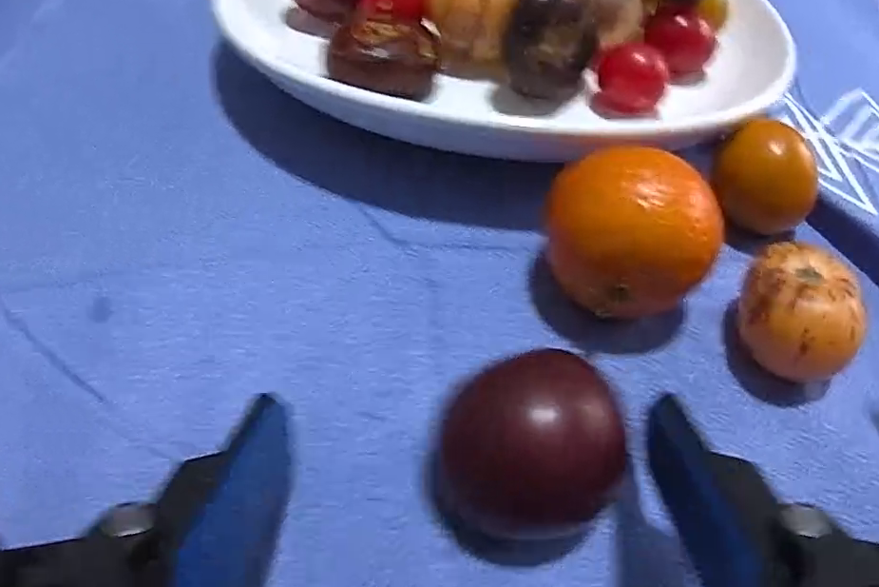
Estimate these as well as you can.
How far into the scene is the smaller orange fruit at (764,174), counting from the camera? (in millimeters) Tell me briefly.
Answer:
I'd estimate 163 mm.
At which pixel can you see a streaked orange fruit, and how far away, in millimeters?
Answer:
(801,308), 128 mm
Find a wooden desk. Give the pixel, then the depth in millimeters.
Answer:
I can't find the wooden desk in this picture.
